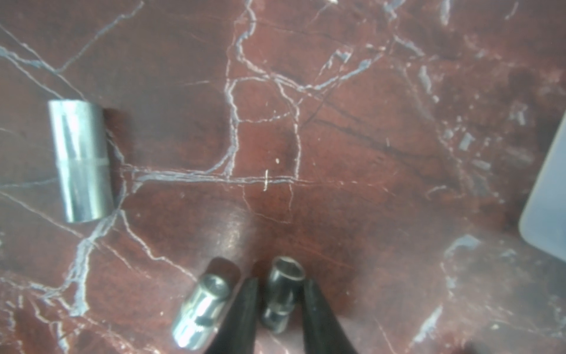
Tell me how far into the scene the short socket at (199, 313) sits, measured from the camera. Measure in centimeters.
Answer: approx. 8.6 cm
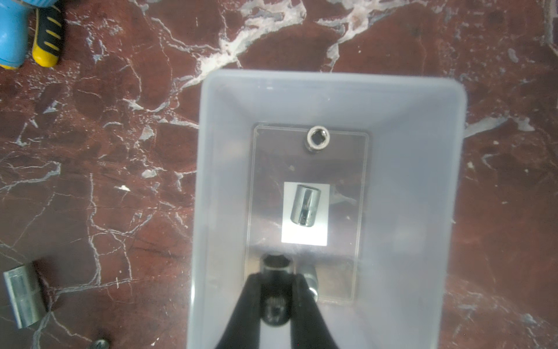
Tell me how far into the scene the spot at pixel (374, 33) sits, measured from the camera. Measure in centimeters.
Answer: approx. 14.7 cm
